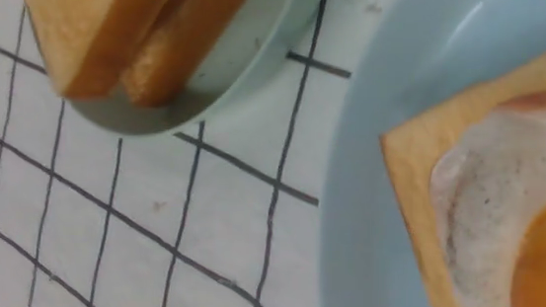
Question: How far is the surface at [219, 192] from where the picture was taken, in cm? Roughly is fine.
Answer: 32 centimetres or so.

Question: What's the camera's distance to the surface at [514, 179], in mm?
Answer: 164 millimetres or so.

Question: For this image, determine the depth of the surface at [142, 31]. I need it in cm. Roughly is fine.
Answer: The camera is 30 centimetres from the surface at [142, 31].

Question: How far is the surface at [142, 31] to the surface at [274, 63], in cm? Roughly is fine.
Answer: About 5 centimetres.

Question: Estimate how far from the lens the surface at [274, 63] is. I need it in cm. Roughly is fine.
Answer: Estimated at 29 centimetres.

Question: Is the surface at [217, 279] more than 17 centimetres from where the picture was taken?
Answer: yep

